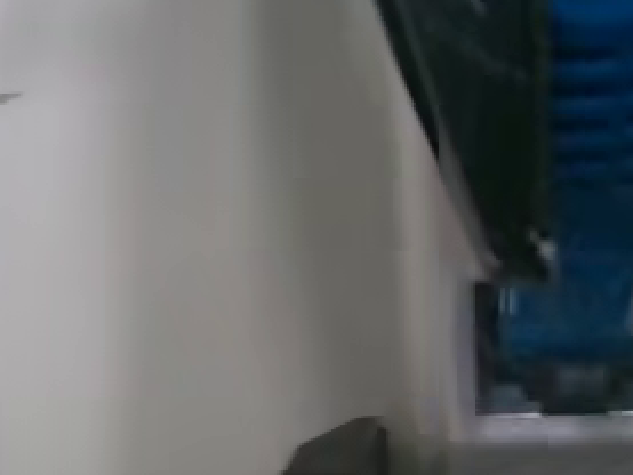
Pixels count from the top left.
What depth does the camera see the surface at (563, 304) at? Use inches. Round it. 3 inches.
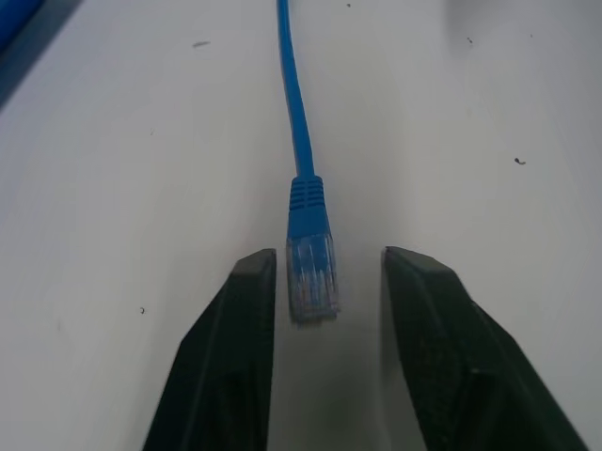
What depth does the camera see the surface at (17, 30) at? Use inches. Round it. 6 inches.
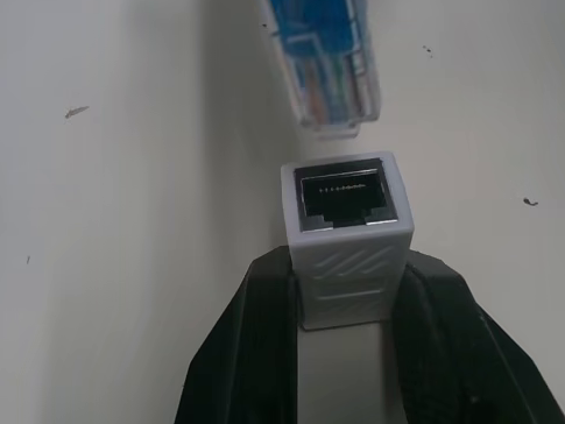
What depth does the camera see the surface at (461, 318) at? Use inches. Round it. 3 inches.
